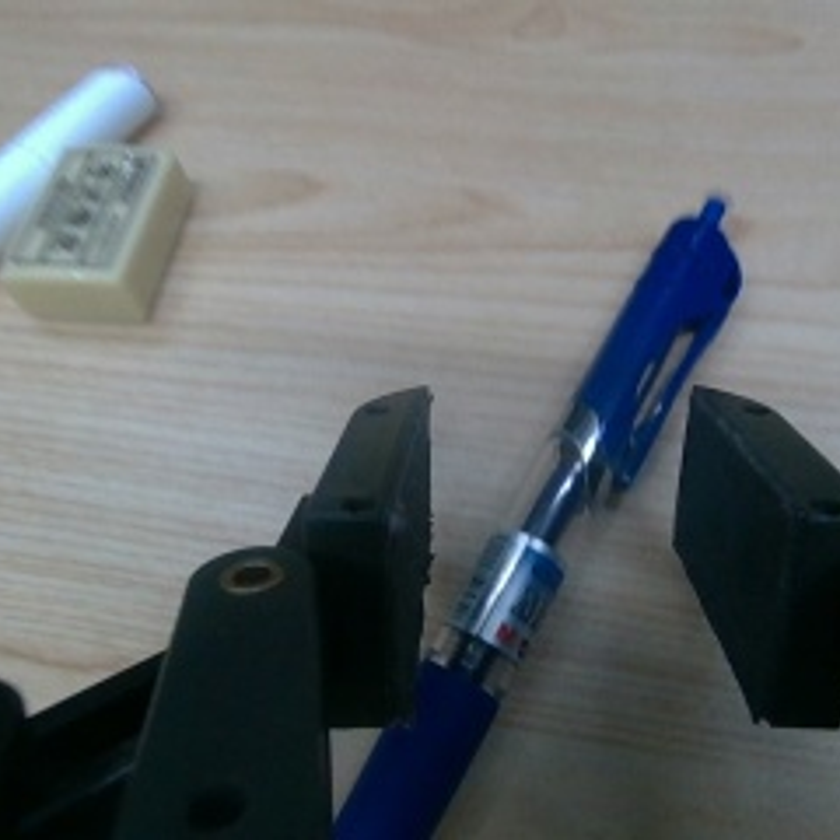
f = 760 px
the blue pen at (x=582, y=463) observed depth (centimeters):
11.3
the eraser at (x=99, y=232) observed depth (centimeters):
13.1
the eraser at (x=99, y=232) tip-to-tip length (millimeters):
35
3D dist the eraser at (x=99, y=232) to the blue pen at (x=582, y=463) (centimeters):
9.2
